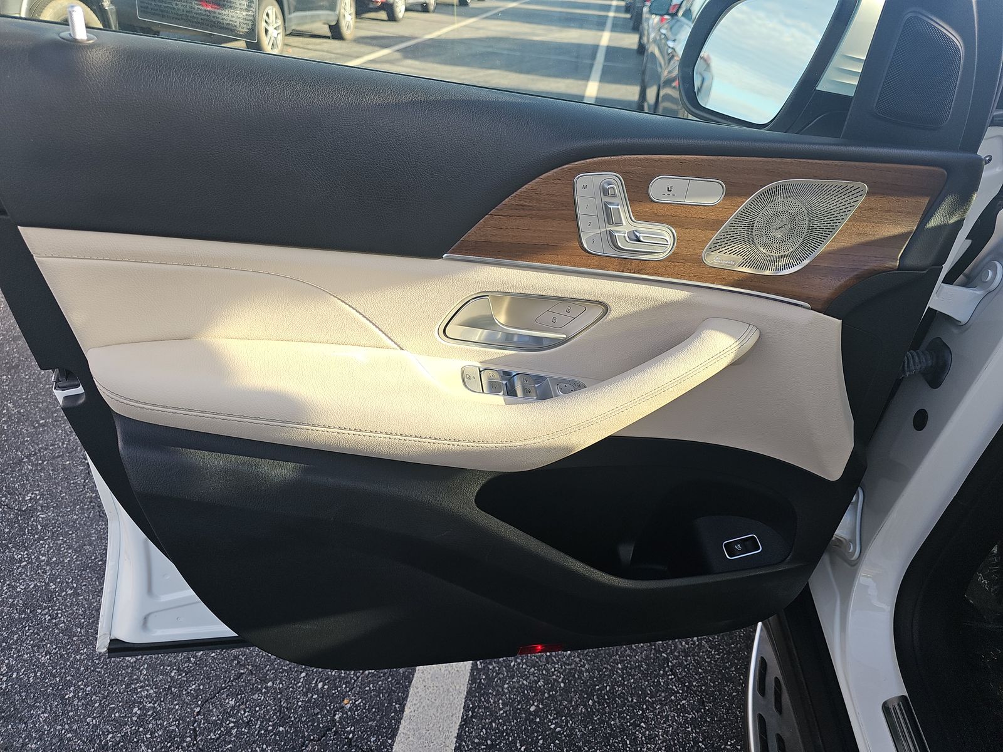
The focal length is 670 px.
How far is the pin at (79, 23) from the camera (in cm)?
50.9
